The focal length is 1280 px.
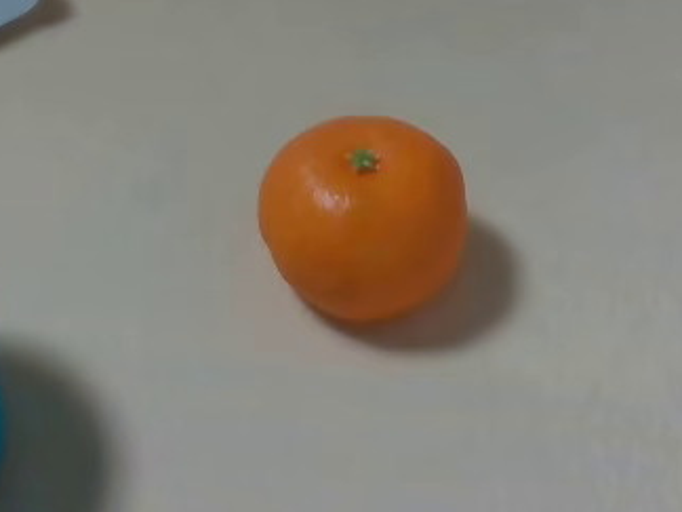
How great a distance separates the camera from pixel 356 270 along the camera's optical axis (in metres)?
0.436

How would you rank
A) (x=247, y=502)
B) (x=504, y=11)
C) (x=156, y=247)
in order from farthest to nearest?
(x=504, y=11) > (x=156, y=247) > (x=247, y=502)

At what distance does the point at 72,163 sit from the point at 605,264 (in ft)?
0.708

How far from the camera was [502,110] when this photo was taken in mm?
544

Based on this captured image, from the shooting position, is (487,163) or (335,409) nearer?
(335,409)

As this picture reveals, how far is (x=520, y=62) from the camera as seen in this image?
56.4 centimetres

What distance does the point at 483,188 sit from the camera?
0.514 metres

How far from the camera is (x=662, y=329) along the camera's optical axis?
1.542 feet

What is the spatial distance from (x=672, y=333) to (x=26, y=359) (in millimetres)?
233

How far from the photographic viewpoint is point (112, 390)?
0.451 metres

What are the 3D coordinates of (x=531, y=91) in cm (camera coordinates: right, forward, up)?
(8.2, 55.2, 7.1)

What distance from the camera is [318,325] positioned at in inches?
18.49

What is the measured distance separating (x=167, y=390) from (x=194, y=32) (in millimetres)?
192

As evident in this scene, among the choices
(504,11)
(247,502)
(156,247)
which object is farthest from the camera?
(504,11)

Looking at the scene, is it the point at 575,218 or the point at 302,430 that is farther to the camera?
the point at 575,218

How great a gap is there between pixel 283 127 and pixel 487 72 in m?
0.095

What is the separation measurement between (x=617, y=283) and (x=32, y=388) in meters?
0.217

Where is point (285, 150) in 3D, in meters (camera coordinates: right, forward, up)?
(-0.020, 0.464, 0.038)

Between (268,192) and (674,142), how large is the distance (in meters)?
0.181

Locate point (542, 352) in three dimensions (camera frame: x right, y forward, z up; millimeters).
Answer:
(72, 463, -35)

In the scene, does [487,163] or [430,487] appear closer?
[430,487]

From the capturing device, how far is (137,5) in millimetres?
587

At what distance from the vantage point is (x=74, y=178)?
515 millimetres
